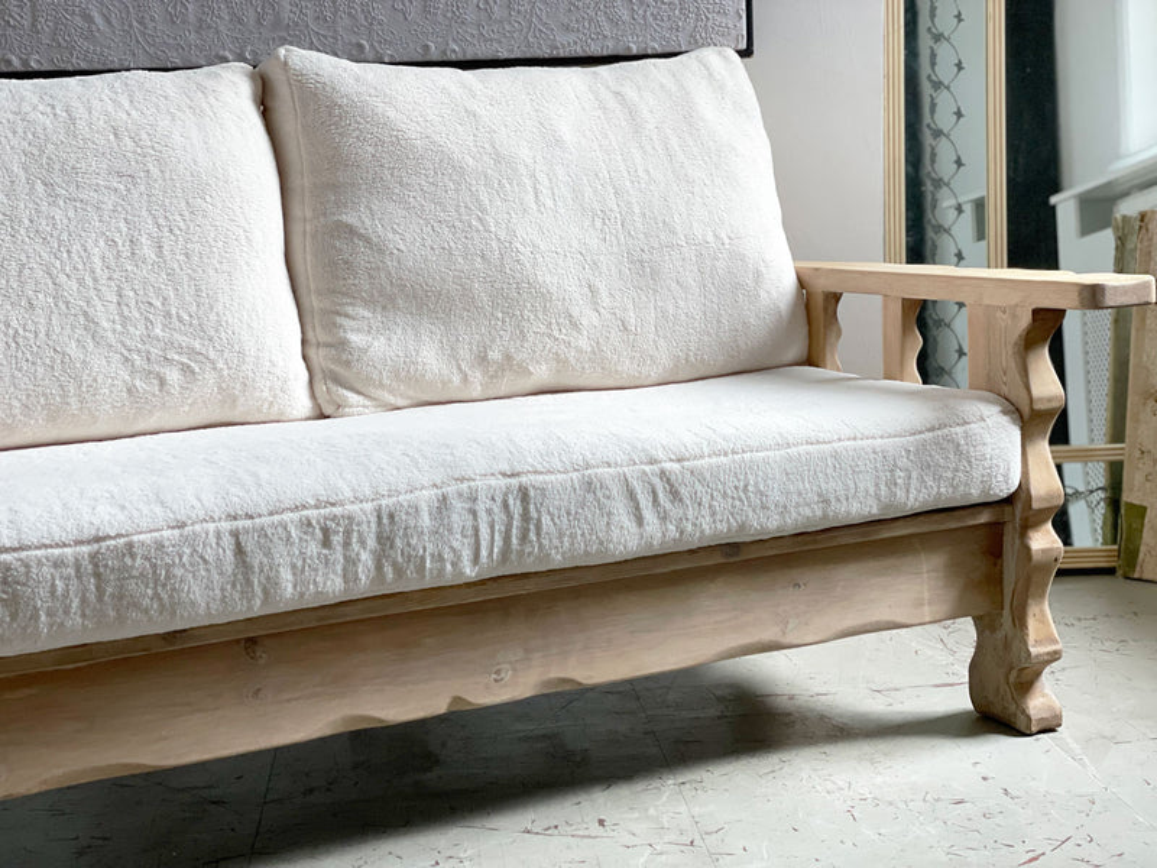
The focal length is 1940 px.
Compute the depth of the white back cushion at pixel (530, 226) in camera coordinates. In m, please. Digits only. 2.54
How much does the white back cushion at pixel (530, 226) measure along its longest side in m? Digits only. 0.66
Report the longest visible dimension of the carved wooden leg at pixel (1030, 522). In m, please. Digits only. 0.52
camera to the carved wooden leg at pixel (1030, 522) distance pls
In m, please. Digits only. 2.37
